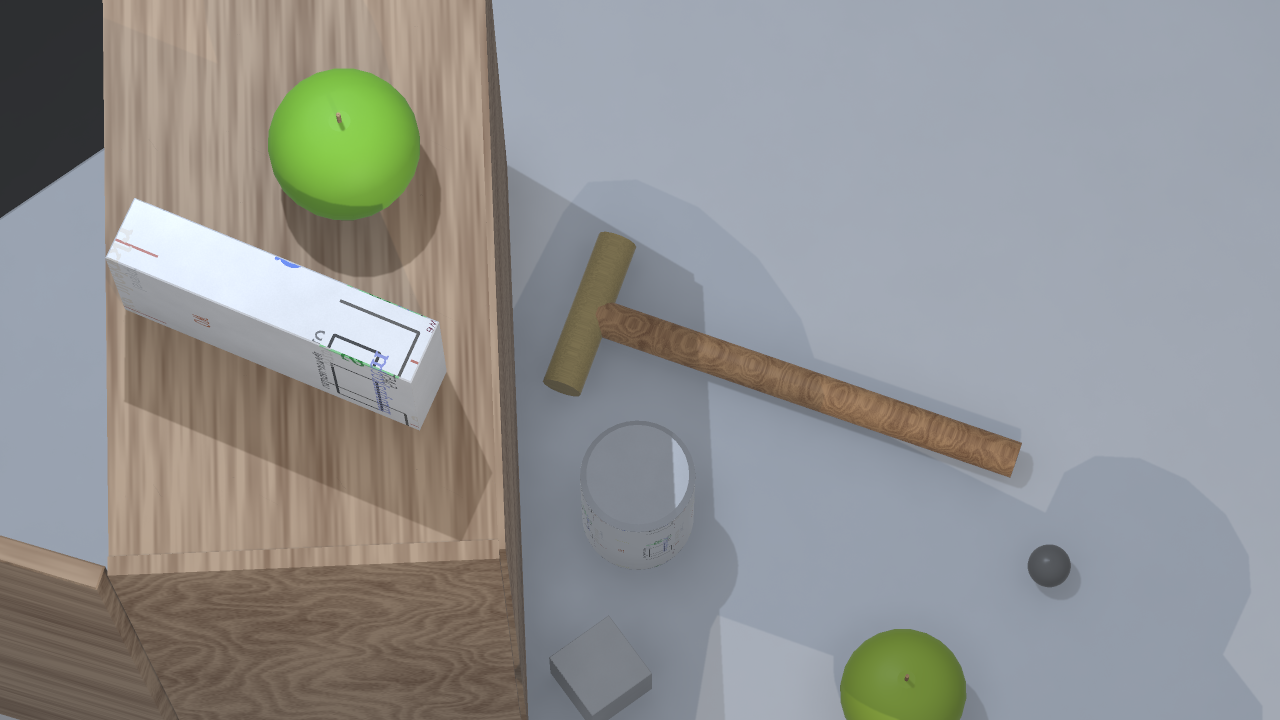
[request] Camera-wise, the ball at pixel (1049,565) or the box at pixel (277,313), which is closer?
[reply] the box
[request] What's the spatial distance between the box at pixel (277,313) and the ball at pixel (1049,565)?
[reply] 0.74 m
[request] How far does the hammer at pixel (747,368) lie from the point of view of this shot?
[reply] 2.91 m
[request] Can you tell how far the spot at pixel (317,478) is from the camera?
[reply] 2.39 m
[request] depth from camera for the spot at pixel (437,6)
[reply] 2.47 m
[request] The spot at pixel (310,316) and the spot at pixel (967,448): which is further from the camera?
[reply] the spot at pixel (967,448)
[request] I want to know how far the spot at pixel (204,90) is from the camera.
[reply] 2.46 m
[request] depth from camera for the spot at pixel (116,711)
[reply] 2.73 m
